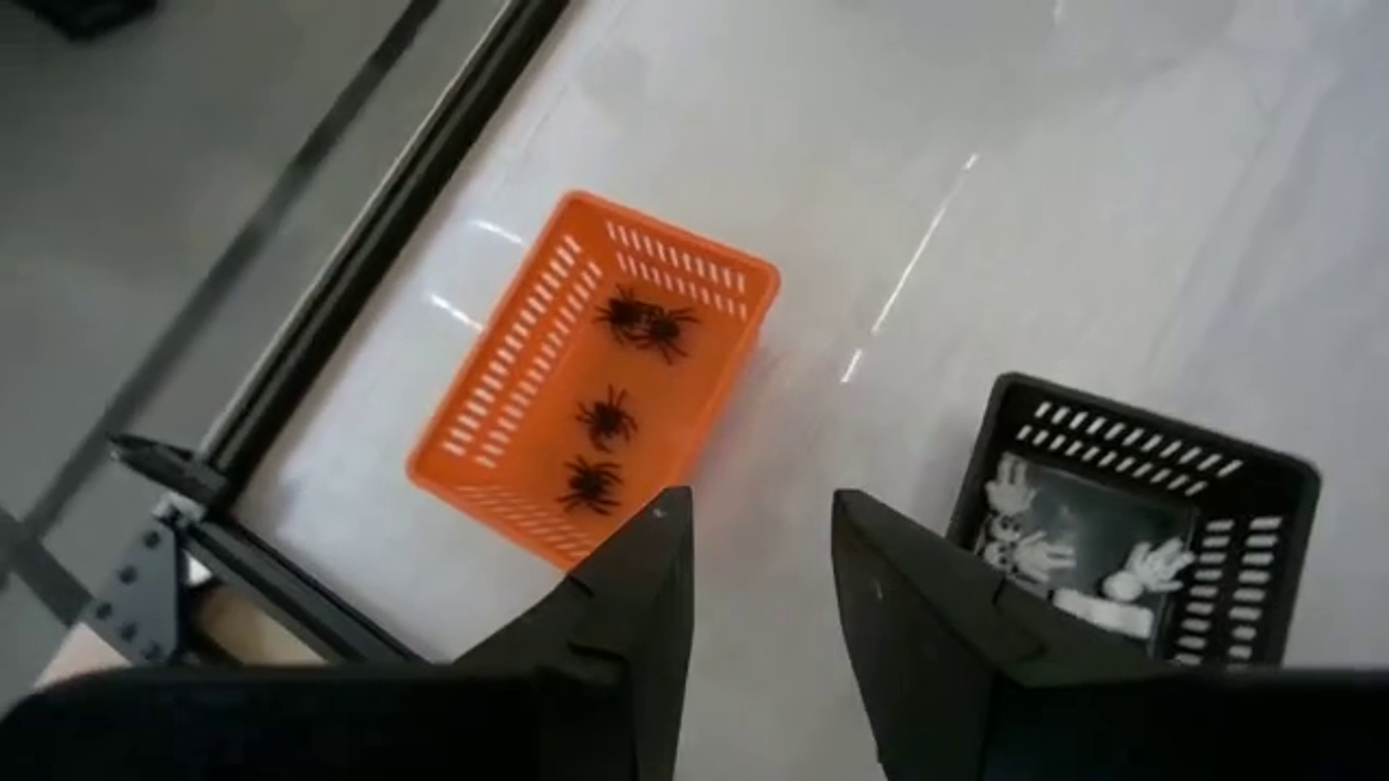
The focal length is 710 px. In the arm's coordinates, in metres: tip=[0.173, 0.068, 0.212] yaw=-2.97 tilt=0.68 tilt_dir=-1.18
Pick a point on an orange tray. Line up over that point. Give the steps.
Orange tray: at (504, 441)
Where the gripper would land: (809, 588)
Offset right in the picture ≈ -0.146 m
Offset up in the picture ≈ 0.071 m
Picture right, in the arm's axes = (cos(yaw), sin(yaw)) = (cos(-2.97), sin(-2.97)) = (-0.985, -0.171)
Picture up, in the arm's axes = (-sin(yaw), cos(yaw)) = (0.171, -0.985)
Move = offset right × picture right + offset up × picture up = -0.146 × (-0.985, -0.171) + 0.071 × (0.171, -0.985) = (0.156, -0.045) m
New position = tip + move = (0.173, 0.068) + (0.156, -0.045) = (0.329, 0.023) m
Length of the move = √(0.156² + (-0.045)²) = 0.162 m
Lined up to begin with (within 0.02 m)? 0.162 ≥ 0.02, so no
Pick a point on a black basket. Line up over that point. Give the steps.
Black basket: at (1231, 491)
Where the gripper would land: (809, 588)
Offset right in the picture ≈ 0.165 m
Offset up in the picture ≈ 0.032 m
Picture right, in the arm's axes = (cos(yaw), sin(yaw)) = (cos(-2.97), sin(-2.97)) = (-0.985, -0.171)
Picture up, in the arm's axes = (-sin(yaw), cos(yaw)) = (0.171, -0.985)
Move = offset right × picture right + offset up × picture up = 0.165 × (-0.985, -0.171) + 0.032 × (0.171, -0.985) = (-0.157, -0.060) m
New position = tip + move = (0.173, 0.068) + (-0.157, -0.060) = (0.016, 0.008) m
Length of the move = √((-0.157)² + (-0.060)²) = 0.168 m
Lined up to begin with (within 0.02 m)? 0.168 ≥ 0.02, so no
